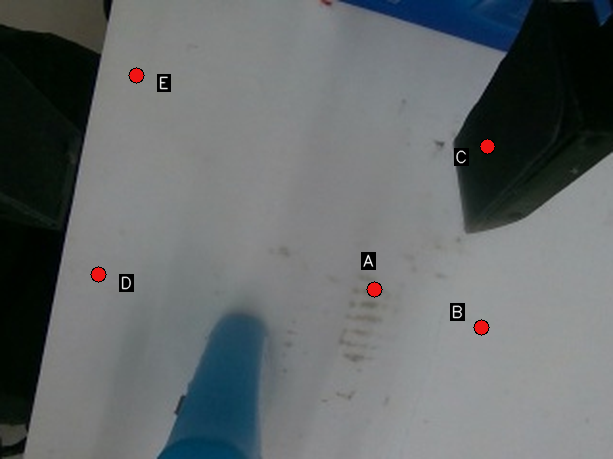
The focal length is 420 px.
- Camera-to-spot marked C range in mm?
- ~81 mm
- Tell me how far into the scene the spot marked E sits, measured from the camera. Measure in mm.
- ~300 mm
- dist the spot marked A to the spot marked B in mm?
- ~96 mm
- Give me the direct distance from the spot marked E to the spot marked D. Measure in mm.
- ~151 mm
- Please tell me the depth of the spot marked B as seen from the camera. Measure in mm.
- ~338 mm
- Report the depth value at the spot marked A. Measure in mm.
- ~329 mm
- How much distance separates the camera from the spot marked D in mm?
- ~317 mm
